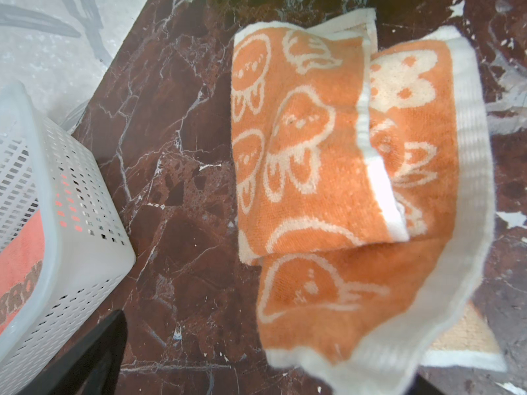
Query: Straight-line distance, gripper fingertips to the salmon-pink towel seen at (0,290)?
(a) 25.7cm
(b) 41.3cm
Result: b
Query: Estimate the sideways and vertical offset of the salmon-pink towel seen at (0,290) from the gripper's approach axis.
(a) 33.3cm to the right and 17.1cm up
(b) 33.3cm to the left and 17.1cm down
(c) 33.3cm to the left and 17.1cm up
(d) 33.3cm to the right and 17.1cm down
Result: b
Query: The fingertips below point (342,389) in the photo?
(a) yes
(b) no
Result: b
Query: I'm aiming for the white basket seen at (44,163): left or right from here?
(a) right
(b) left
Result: b
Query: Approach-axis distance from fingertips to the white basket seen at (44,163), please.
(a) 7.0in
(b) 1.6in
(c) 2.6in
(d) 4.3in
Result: d
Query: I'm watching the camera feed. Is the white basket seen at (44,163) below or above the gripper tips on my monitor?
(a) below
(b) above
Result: b
